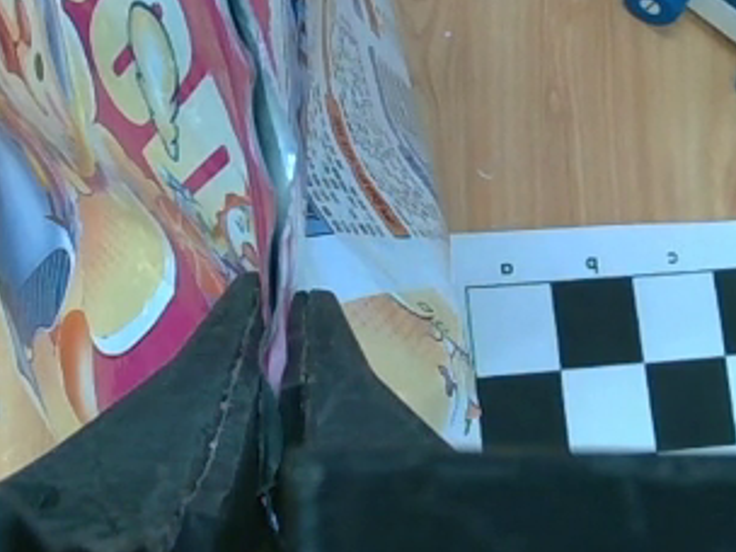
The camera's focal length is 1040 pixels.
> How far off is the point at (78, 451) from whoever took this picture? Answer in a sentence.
The depth of the point at (78, 451) is 0.087 metres.
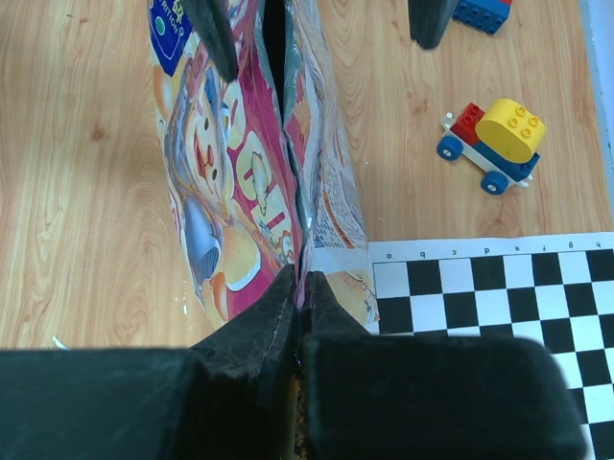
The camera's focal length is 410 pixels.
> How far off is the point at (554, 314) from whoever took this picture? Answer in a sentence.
The depth of the point at (554, 314) is 0.446 metres.
